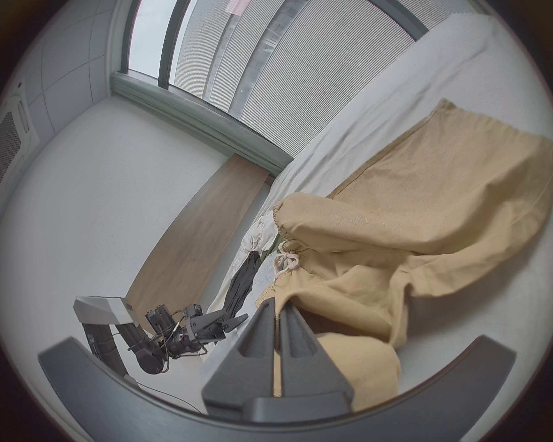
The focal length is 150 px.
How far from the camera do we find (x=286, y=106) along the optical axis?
38.34 inches

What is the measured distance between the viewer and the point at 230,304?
42.9 centimetres

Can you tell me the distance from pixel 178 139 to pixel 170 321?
152.5 centimetres

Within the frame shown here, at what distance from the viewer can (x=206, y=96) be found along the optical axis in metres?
1.060

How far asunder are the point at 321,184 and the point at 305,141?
3.020 feet

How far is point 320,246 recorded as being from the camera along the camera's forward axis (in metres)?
0.205

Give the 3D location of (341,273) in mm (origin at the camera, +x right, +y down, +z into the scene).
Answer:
(82, 64, 174)

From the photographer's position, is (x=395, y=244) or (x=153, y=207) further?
(x=153, y=207)

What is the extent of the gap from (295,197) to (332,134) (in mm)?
518

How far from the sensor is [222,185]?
1139 millimetres

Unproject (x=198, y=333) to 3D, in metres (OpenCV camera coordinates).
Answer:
(-0.148, 0.213, 0.225)

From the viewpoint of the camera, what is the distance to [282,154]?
1.229m

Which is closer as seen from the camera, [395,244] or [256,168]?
[395,244]

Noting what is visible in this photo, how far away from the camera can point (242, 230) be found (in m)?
1.082

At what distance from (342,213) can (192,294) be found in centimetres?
91.7

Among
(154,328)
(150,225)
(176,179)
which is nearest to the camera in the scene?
(154,328)

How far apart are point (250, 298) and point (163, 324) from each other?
221 mm

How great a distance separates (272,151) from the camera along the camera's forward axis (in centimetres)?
121.5

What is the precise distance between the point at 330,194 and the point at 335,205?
0.140m

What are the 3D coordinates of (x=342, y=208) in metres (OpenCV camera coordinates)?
(0.087, -0.018, 0.185)

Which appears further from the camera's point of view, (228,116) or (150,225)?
(228,116)

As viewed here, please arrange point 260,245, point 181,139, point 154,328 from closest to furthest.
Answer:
point 154,328 → point 260,245 → point 181,139

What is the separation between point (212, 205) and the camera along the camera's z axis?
103.5cm
